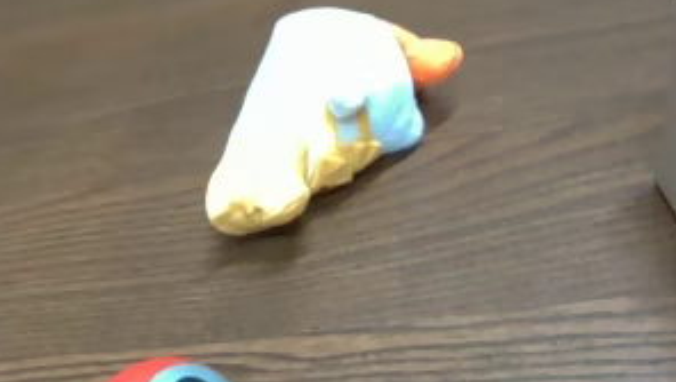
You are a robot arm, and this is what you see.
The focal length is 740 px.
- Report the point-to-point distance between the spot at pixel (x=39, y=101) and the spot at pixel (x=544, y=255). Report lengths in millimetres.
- approximately 359 mm
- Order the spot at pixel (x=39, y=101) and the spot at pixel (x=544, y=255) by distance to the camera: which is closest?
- the spot at pixel (x=544, y=255)
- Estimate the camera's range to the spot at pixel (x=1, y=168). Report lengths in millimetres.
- approximately 447 mm
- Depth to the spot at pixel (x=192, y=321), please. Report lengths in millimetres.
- approximately 324 mm
